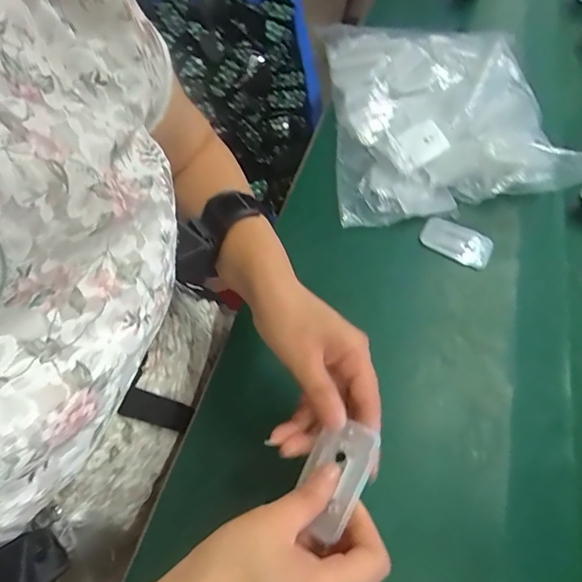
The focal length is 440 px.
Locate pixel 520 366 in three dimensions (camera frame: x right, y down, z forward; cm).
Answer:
(20.2, 6.7, 37.9)

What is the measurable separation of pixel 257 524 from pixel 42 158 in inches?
7.89

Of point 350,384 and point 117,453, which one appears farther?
point 117,453

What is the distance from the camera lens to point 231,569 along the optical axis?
20.6 centimetres

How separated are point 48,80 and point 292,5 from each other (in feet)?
2.487

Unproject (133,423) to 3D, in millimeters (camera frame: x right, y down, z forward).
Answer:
(-118, 100, 329)

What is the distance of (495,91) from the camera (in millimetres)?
488

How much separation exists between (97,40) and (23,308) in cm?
13.5

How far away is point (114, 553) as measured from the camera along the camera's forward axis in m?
0.342

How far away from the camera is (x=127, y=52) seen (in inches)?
9.14

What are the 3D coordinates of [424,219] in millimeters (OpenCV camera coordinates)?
(140, -74, 460)

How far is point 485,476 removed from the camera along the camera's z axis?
32.9 cm

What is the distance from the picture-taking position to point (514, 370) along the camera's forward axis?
0.377m

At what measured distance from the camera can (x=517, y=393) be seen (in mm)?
363

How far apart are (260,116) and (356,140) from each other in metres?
0.271

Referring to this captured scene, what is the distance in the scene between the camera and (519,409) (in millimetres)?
354

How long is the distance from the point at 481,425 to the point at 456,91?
355mm

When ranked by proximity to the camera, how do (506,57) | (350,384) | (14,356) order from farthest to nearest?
(506,57) > (350,384) > (14,356)

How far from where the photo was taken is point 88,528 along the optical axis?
32.2cm

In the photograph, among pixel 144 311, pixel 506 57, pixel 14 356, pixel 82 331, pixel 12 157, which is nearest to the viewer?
pixel 12 157

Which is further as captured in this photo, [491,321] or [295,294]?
[491,321]

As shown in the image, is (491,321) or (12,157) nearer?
(12,157)

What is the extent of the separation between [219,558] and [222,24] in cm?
82.9
